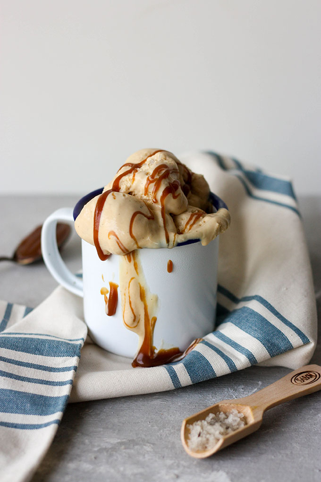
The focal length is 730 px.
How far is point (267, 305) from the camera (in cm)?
43.5
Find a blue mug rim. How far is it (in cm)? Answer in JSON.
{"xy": [97, 192], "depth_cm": 43.0}
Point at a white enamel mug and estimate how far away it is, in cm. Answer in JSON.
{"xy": [168, 288], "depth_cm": 40.1}
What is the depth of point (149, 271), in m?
0.394
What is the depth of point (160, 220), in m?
0.387
